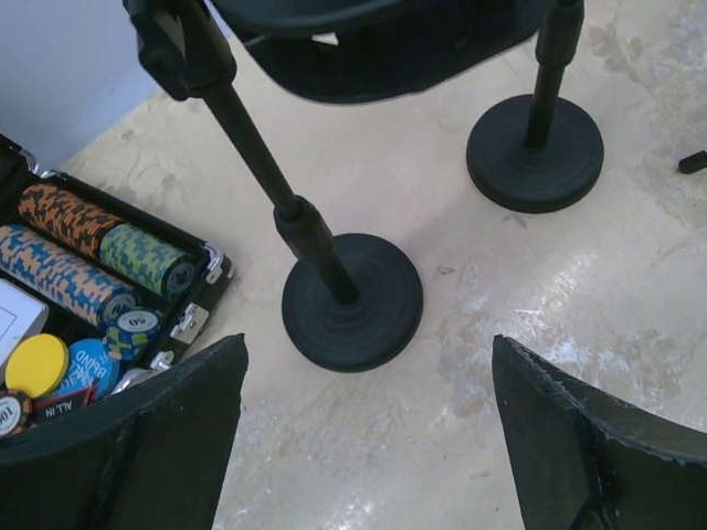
Comparing the surface at (398, 69) and the surface at (559, 205), the more distant object is the surface at (559, 205).
From the viewpoint of this photo, the surface at (80, 145) is 50.7 cm away.
The depth of the surface at (589, 182) is 35.7 cm.
From where the picture was taken, the surface at (284, 134) is about 45.3 cm away.
The estimated depth of the surface at (601, 311) from the camera is 33.0 cm.
The depth of the surface at (93, 191) is 43.0 cm.
